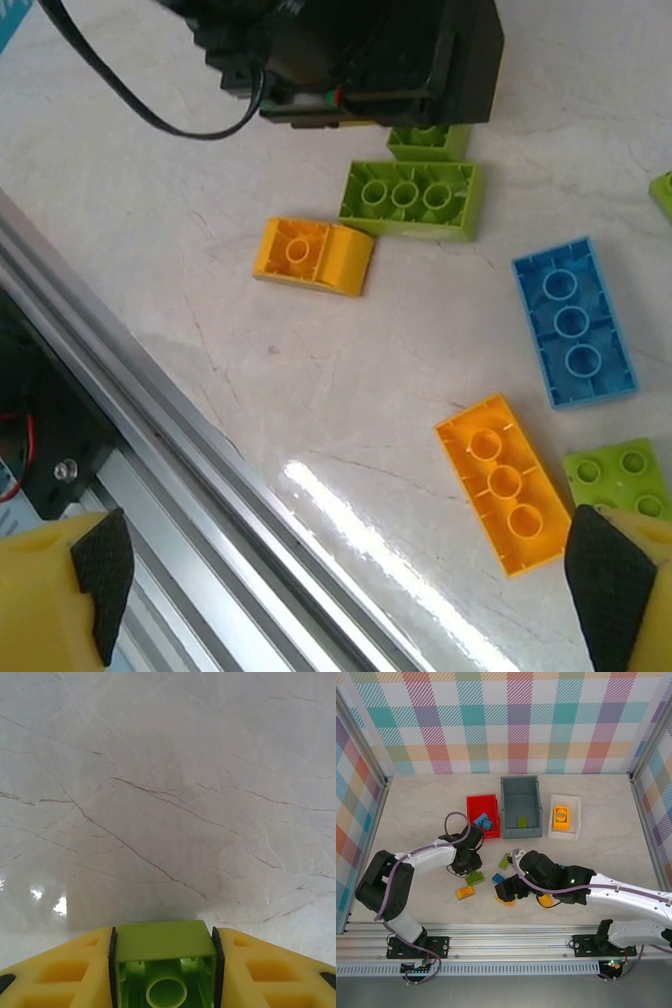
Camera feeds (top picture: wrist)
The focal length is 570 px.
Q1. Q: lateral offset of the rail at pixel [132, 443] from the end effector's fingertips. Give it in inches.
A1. 4.9 inches to the left

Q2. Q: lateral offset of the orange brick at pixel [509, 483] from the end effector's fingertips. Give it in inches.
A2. 2.6 inches to the right

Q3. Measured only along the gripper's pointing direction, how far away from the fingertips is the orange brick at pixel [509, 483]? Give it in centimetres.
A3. 10.6 centimetres

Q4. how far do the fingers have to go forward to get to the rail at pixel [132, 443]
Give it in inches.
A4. 8.0 inches

